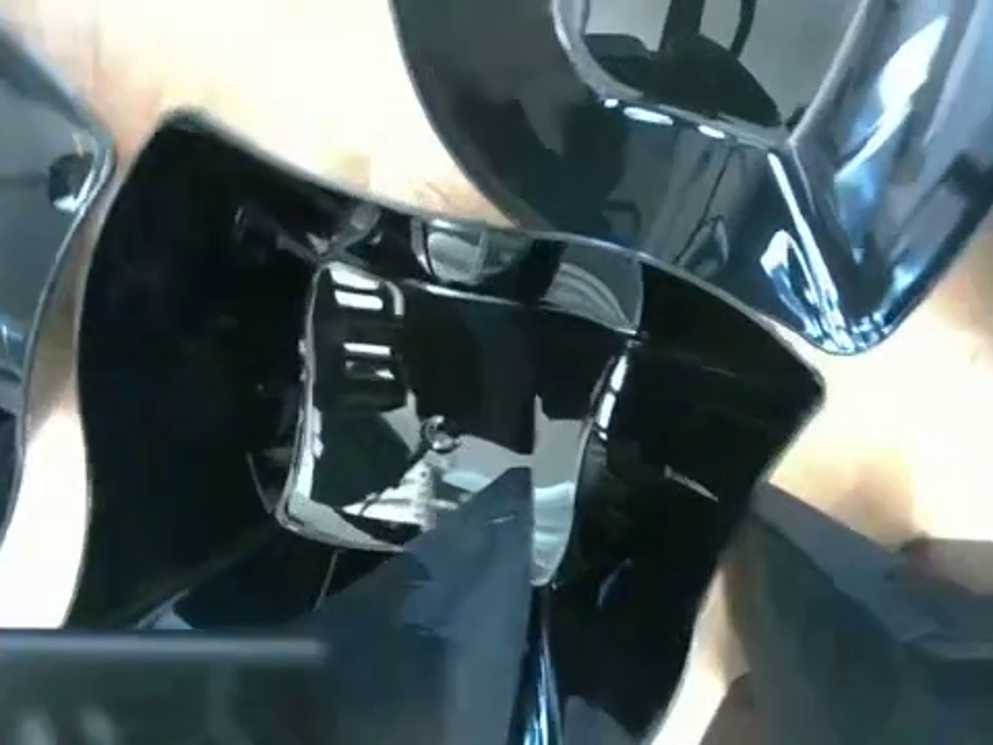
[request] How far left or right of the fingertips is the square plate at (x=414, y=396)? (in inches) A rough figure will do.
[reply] From here, 1 inch left.
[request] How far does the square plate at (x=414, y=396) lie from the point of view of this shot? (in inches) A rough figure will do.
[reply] The square plate at (x=414, y=396) sits about 4 inches away.
